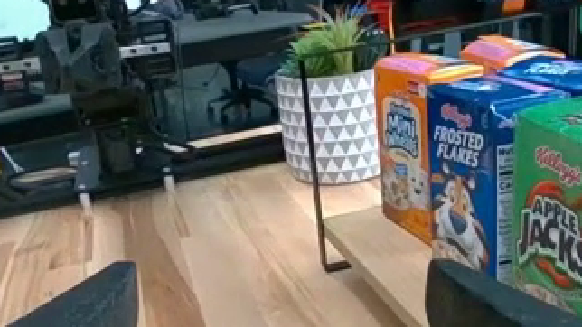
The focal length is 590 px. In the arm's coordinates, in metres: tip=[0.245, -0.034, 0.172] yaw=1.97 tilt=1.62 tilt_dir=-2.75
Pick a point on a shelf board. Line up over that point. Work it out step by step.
Shelf board: pixel (389, 255)
Spot straight below the gripper: below the picture
Error right in the picture ≈ 0.082 m
Error up in the picture ≈ 0.282 m
Picture right, in the arm's axes = (cos(yaw), sin(yaw)) = (cos(1.97), sin(1.97)) = (-0.389, 0.921)
Picture up, in the arm's axes = (-sin(yaw), cos(yaw)) = (-0.921, -0.389)
Move = error right · picture right + error up · picture up = 0.082 · (-0.389, 0.921) + 0.282 · (-0.921, -0.389) = (-0.292, -0.034) m
Goal = tip + move = (0.245, -0.034) + (-0.292, -0.034) = (-0.047, -0.068) m
Distance to move = √((-0.292)² + (-0.034)²) = 0.294 m
Already lined up (within 0.02 m)? 0.294 ≥ 0.02, so no
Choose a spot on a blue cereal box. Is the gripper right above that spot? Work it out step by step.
Blue cereal box: pixel (472, 107)
Spot straight below the gripper: below the picture
Error right in the picture ≈ 0.113 m
Error up in the picture ≈ 0.205 m
Picture right, in the arm's axes = (cos(yaw), sin(yaw)) = (cos(1.97), sin(1.97)) = (-0.389, 0.921)
Picture up, in the arm's axes = (-sin(yaw), cos(yaw)) = (-0.921, -0.389)
Move = error right · picture right + error up · picture up = 0.113 · (-0.389, 0.921) + 0.205 · (-0.921, -0.389) = (-0.233, 0.024) m
Goal = tip + move = (0.245, -0.034) + (-0.233, 0.024) = (0.012, -0.010) m
Distance to move = √((-0.233)² + 0.024²) = 0.234 m
Lined up (within 0.02 m)? 0.234 ≥ 0.02, so no
